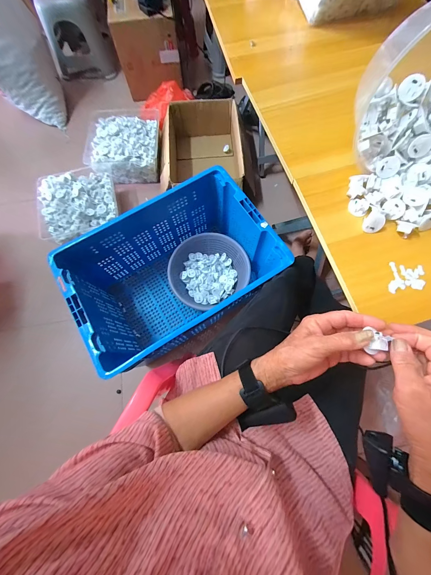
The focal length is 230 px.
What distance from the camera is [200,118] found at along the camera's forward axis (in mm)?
1088

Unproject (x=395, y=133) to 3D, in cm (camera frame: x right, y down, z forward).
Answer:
(29.4, -25.0, 37.9)

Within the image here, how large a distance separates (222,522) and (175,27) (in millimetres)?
1617

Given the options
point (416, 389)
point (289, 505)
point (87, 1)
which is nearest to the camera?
point (416, 389)

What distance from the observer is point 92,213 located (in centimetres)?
89.9

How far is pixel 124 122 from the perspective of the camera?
3.363 ft

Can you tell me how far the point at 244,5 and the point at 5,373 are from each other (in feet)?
5.056

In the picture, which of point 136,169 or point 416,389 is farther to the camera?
point 136,169

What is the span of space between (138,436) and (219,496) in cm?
12.1

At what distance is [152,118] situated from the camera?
3.452 ft

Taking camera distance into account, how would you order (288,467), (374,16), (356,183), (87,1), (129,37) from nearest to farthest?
(288,467) < (356,183) < (374,16) < (129,37) < (87,1)

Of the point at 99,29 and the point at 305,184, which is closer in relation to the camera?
the point at 305,184

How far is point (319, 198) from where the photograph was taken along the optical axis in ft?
1.365

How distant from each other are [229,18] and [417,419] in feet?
3.784

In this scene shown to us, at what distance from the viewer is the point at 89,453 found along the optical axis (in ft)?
0.937

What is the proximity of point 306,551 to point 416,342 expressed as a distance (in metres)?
0.303

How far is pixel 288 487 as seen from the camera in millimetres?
342

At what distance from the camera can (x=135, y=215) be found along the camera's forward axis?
705 millimetres

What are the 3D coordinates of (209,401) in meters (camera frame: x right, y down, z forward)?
(-0.008, 0.160, 0.328)

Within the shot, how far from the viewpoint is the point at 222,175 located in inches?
28.79

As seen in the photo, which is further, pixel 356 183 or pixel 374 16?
pixel 374 16

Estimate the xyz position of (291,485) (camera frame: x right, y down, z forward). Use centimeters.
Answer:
(11.5, 29.7, 34.9)

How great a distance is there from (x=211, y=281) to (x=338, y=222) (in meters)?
0.551
